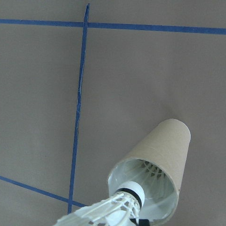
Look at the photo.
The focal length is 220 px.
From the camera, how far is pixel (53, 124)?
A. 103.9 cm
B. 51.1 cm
B.
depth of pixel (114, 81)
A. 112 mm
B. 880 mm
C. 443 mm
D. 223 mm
C.
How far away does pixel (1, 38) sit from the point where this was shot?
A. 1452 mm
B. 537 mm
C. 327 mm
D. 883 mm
B.
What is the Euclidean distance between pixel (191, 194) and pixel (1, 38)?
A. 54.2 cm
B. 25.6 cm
A.
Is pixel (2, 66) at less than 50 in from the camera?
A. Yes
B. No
A.
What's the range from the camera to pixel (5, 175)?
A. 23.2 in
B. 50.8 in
A.
